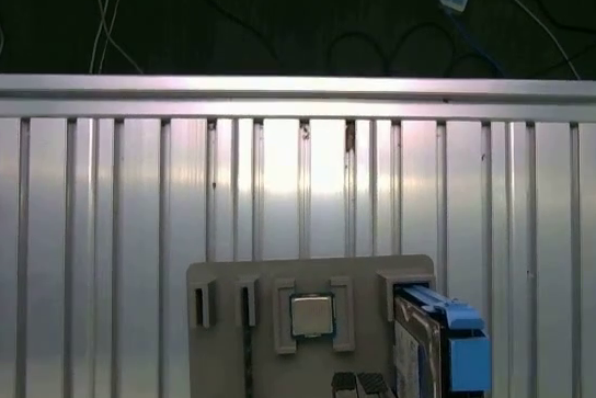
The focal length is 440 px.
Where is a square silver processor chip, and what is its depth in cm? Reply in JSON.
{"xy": [311, 310], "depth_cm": 35.1}
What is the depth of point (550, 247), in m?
0.381
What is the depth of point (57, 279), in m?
0.366
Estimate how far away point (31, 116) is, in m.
0.371
